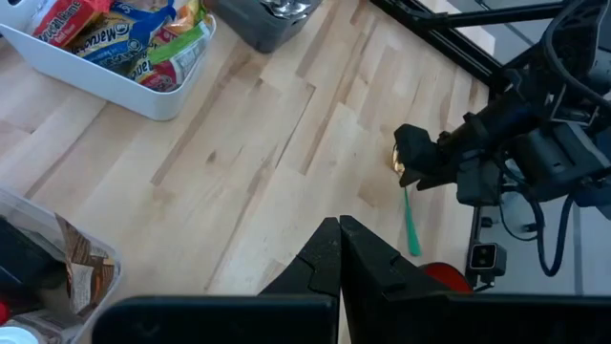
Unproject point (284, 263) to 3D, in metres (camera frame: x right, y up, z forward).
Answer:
(-0.031, -0.116, 0.407)

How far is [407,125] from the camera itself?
1.349 ft

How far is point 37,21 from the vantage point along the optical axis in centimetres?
32.1

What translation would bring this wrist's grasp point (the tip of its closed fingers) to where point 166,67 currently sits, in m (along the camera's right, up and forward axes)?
(-0.158, 0.131, 0.210)

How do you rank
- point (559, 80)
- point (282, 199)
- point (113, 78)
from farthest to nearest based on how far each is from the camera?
point (282, 199) → point (113, 78) → point (559, 80)

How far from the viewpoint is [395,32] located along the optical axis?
2.127 ft

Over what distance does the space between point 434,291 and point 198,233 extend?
0.361m

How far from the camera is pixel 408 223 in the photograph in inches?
19.78

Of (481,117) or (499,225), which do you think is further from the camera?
(499,225)

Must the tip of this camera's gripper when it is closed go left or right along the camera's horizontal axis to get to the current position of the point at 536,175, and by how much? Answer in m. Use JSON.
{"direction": "right", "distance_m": 0.223}

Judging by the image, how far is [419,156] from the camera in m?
0.390

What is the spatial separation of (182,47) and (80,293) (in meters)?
0.254

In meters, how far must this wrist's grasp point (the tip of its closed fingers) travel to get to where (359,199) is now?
0.380

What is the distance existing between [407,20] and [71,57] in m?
0.607

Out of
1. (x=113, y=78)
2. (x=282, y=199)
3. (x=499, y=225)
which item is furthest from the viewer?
(x=499, y=225)

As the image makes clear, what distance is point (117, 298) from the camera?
0.327 meters

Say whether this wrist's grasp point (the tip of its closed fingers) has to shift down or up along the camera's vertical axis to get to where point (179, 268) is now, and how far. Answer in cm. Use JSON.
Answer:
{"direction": "down", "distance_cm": 8.9}

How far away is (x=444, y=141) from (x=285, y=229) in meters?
0.250

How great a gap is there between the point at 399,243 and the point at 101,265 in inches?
15.43

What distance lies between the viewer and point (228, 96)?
0.453 metres

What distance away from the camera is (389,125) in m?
0.556

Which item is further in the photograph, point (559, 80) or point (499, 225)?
point (499, 225)

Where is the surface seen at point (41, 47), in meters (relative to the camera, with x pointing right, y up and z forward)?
(-0.269, 0.129, 0.309)

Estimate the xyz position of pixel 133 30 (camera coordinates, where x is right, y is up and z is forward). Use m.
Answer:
(-0.181, 0.149, 0.316)

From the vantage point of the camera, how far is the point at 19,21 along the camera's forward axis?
33.6cm

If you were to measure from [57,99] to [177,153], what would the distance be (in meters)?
0.147

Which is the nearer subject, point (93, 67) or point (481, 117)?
point (93, 67)
